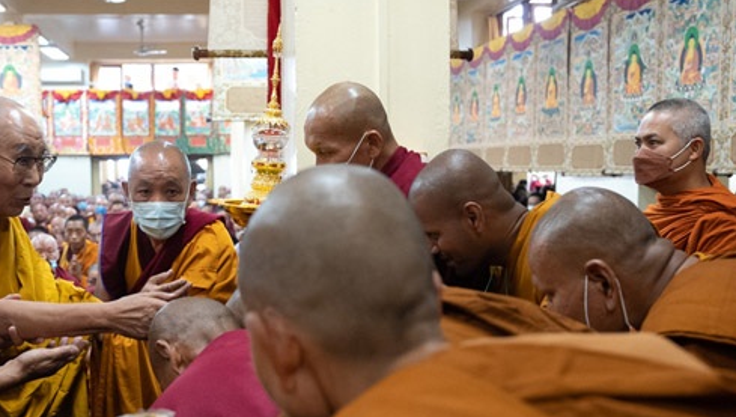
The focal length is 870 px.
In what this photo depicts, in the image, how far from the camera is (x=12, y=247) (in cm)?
299

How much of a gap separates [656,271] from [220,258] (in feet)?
5.56

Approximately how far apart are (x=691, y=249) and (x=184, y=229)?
6.43ft

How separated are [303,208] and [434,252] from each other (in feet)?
5.58

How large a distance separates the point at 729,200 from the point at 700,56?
372cm

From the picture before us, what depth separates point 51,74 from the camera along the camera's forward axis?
21.1 metres

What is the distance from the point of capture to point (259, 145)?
3349 mm

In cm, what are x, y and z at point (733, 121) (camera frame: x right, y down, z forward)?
(263, -63, 650)

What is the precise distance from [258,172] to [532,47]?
24.5 ft

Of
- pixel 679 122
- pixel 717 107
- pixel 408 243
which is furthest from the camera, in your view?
pixel 717 107

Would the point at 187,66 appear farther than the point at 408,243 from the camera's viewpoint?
Yes

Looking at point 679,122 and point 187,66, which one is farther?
point 187,66

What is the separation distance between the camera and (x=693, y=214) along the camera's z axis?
3528 millimetres

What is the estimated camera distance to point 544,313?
5.98 ft

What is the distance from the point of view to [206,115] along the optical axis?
17.5 m

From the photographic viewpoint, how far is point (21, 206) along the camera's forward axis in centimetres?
287

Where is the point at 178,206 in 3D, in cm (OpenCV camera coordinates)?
(-73, -1, 331)

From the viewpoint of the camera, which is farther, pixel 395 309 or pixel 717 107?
pixel 717 107

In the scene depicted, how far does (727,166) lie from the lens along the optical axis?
21.5 ft

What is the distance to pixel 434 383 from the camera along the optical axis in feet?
3.33

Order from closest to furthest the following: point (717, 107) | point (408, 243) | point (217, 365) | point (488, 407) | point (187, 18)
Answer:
point (488, 407) < point (408, 243) < point (217, 365) < point (717, 107) < point (187, 18)

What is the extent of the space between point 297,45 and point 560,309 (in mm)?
1852

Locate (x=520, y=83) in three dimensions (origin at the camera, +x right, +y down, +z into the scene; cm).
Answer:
(181, -149, 1065)
